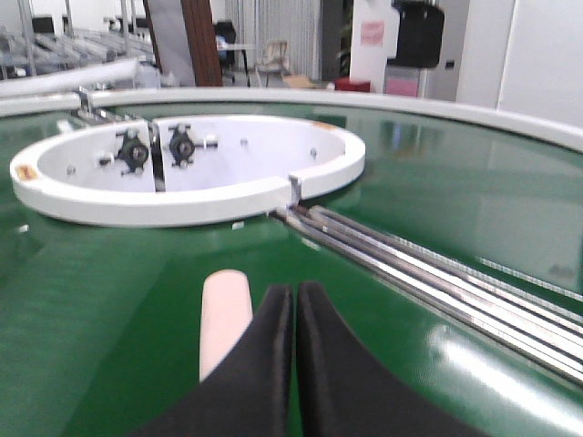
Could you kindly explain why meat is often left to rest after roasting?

Resting helps the meat keep more of its juices when it is sliced.

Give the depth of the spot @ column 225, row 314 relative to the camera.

approx. 33.6 centimetres

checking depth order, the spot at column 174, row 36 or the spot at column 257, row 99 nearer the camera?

the spot at column 257, row 99

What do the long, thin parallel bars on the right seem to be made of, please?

Shiny, silvery metal

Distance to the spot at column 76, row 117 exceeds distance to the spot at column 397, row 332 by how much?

approx. 90.4 centimetres

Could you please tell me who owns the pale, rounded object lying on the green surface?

I'm sorry, but I can't tell who owns it from the photo.

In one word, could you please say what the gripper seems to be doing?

Reaching

